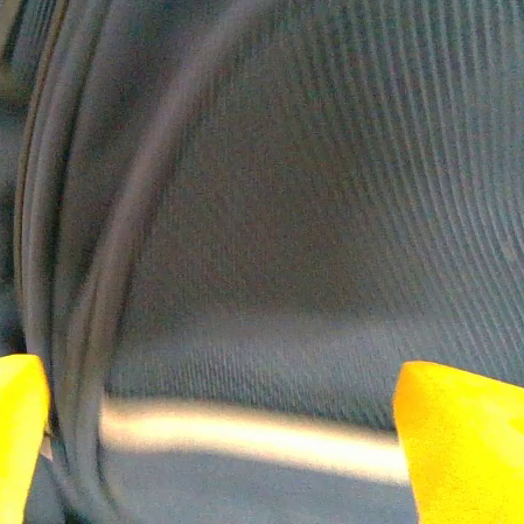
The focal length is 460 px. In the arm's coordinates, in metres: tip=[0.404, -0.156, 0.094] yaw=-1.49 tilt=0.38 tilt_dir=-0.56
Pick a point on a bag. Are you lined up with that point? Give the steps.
Bag: at (273, 182)
Where the gripper would land: (202, 344)
Gap right in the picture ≈ 0.015 m
Gap up in the picture ≈ 0.041 m
Picture right, in the arm's axes = (cos(yaw), sin(yaw)) = (cos(-1.49), sin(-1.49)) = (0.081, -0.997)
Picture up, in the arm's axes = (-sin(yaw), cos(yaw)) = (0.997, 0.081)
Move = gap right · picture right + gap up · picture up = 0.015 · (0.081, -0.997) + 0.041 · (0.997, 0.081) = (0.042, -0.012) m
New position = tip + move = (0.404, -0.156) + (0.042, -0.012) = (0.446, -0.168) m
Length of the move = √(0.042² + (-0.012)²) = 0.044 m
Lined up (within 0.02 m)? 0.044 ≥ 0.02, so no
